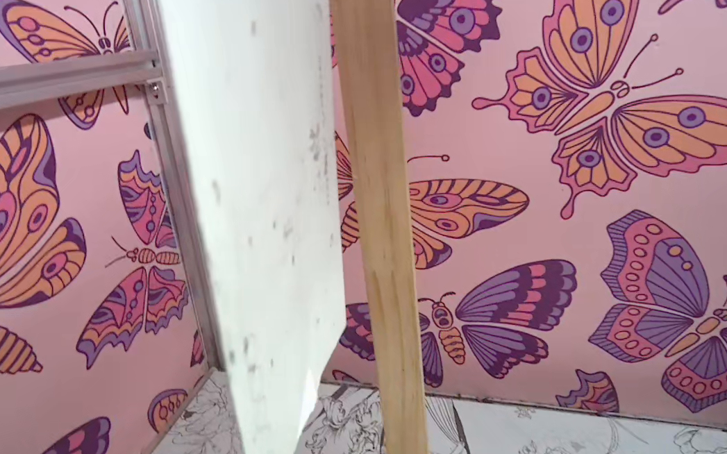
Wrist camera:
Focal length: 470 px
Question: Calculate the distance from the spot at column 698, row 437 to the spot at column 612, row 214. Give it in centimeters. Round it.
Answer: Estimated: 24 centimeters.

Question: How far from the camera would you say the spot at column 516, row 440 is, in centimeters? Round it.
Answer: 52 centimeters.

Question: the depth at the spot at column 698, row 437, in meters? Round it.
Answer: I'd say 0.50 meters.

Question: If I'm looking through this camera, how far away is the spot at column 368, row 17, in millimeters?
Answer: About 205 millimeters.

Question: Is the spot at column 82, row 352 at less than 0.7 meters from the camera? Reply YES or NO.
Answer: YES.

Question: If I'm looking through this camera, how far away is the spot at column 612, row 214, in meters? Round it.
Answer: About 0.51 meters.

